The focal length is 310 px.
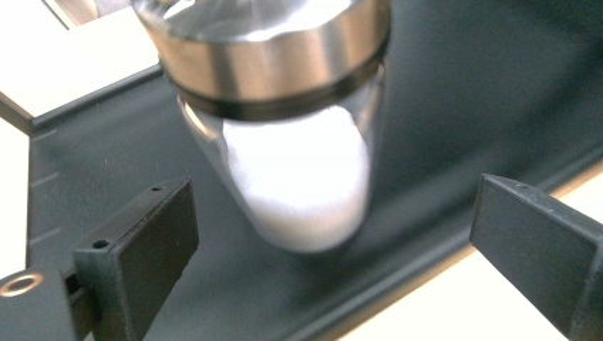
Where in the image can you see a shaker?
[289,120]

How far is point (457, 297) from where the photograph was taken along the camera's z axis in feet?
0.439

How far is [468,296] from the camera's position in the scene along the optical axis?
13.3 centimetres
